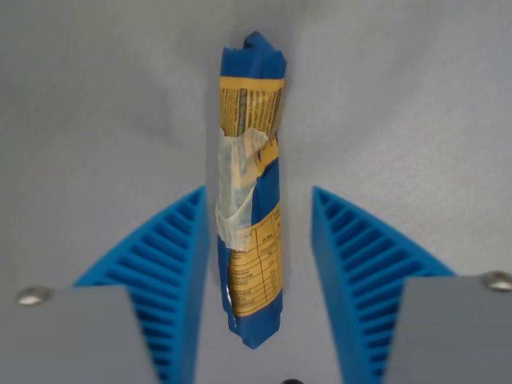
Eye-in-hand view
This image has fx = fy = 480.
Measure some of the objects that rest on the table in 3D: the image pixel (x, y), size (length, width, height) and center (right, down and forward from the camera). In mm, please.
- blue yellow folded wrapper: [248, 215], [150, 32, 38], [-3, 3, 240] mm

